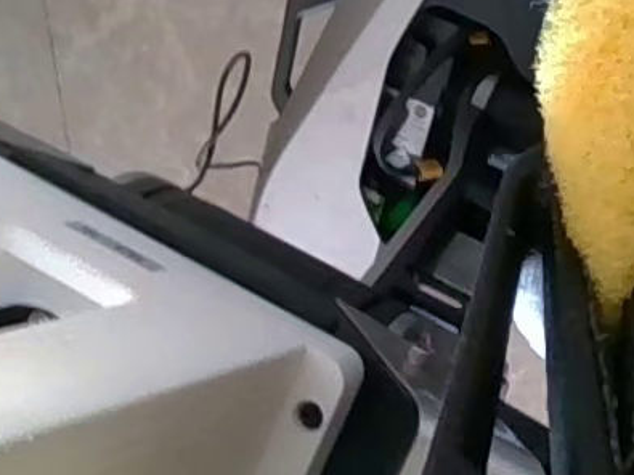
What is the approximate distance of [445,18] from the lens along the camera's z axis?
977mm

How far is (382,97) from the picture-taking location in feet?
3.37

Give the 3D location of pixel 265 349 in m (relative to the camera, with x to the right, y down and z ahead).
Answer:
(-0.016, 0.037, 0.350)

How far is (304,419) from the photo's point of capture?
37.2cm

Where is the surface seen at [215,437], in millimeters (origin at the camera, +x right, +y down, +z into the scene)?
(-30, 62, 333)

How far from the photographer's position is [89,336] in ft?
1.02

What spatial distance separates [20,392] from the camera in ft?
0.87

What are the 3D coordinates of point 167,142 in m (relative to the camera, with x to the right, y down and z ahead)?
(-0.206, -0.137, 1.536)

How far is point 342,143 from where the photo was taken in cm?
106.7

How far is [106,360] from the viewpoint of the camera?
0.30 meters

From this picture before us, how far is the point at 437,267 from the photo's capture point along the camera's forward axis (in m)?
0.93

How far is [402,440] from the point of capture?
1.160 ft
